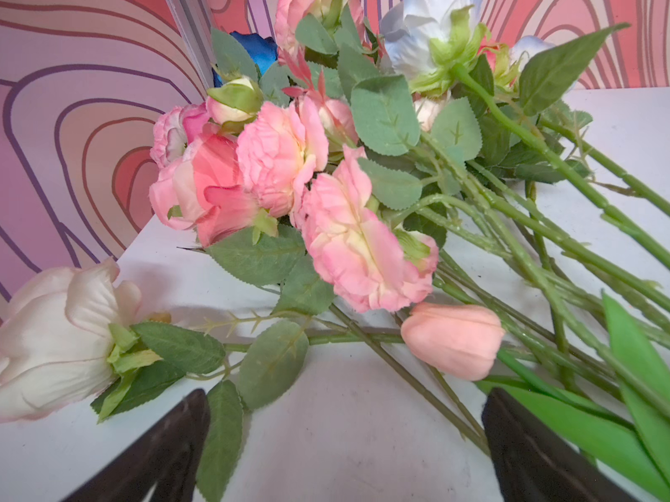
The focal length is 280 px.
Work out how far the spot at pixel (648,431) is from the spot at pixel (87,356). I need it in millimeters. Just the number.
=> 239
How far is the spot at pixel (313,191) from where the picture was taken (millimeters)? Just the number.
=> 126
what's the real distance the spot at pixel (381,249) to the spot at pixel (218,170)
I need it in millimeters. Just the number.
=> 109
